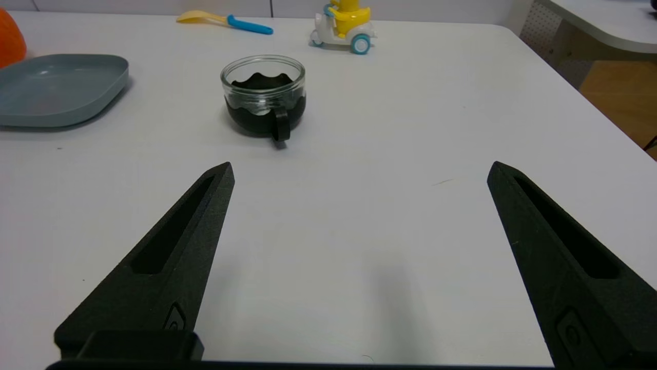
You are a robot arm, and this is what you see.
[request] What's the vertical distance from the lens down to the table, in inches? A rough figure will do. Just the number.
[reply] 7
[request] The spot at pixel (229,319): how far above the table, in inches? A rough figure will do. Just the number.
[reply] 0
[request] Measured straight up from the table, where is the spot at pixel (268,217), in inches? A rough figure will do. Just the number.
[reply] 0
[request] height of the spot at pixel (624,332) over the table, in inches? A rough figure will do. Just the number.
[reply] 5
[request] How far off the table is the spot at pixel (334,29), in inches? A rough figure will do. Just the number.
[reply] 1
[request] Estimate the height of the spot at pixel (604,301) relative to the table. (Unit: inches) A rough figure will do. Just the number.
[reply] 5
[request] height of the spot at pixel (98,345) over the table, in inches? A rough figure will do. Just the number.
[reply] 5
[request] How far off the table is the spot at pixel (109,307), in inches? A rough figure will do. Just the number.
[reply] 5
